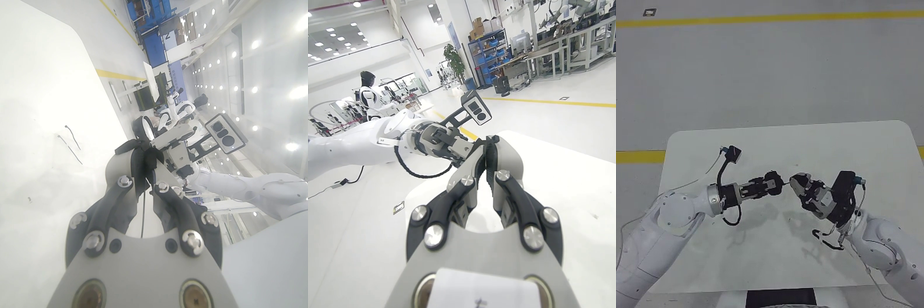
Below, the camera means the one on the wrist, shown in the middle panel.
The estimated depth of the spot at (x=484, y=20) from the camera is 12 feet.
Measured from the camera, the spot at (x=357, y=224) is 6 feet away.
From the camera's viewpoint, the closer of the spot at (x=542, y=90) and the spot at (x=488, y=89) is the spot at (x=542, y=90).
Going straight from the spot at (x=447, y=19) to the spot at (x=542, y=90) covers 12 feet.
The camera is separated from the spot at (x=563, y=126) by 5 feet.
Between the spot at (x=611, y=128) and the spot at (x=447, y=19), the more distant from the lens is the spot at (x=447, y=19).
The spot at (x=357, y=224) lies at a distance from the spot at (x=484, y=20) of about 18 feet.
